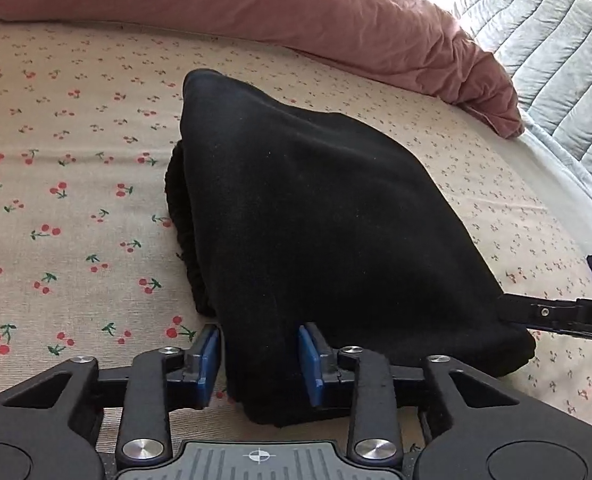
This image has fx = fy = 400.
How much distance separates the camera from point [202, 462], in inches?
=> 2
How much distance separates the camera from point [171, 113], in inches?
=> 14
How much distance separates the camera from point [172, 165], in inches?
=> 10
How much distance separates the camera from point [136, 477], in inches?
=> 2
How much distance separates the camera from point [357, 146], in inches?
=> 12
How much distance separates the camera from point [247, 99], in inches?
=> 10
